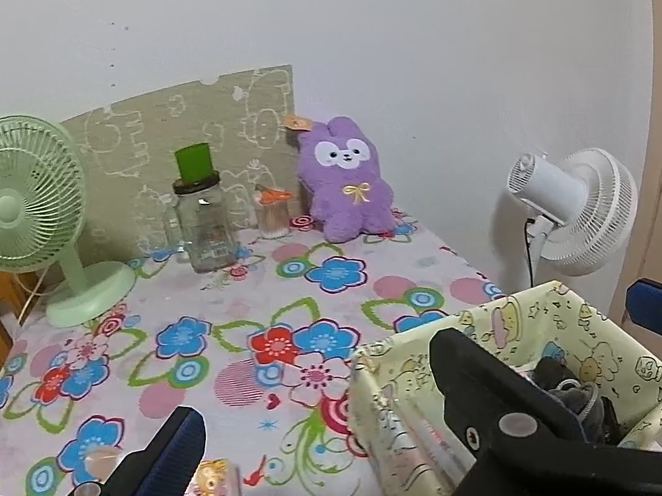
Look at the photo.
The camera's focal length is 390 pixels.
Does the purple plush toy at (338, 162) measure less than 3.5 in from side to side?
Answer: No.
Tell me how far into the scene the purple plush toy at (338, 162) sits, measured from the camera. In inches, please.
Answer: The depth is 23.3 in.
